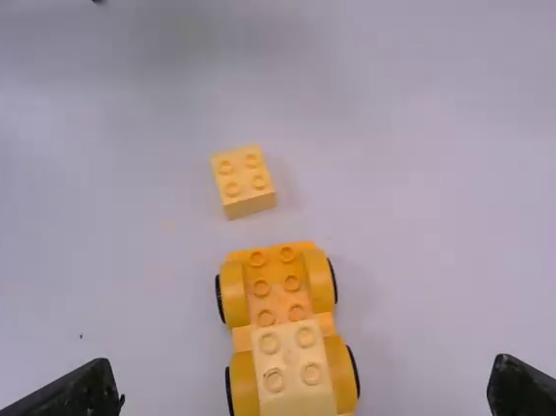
**Question:** How wide should I open the fingers to get around the loose block at (243, 181)?
A: 1.6 cm B: 3.2 cm C: 0.8 cm D: 6.4 cm
**Answer:** B

**Question:** In terms of depth, which comes first from the camera: the pale yellow block at (295, 381) or the loose block at (243, 181)?
A: the loose block B: the pale yellow block
**Answer:** B

**Question:** distance from the pale yellow block at (295, 381) to the loose block at (243, 181)?
A: 11.8 cm B: 6.1 cm
**Answer:** A

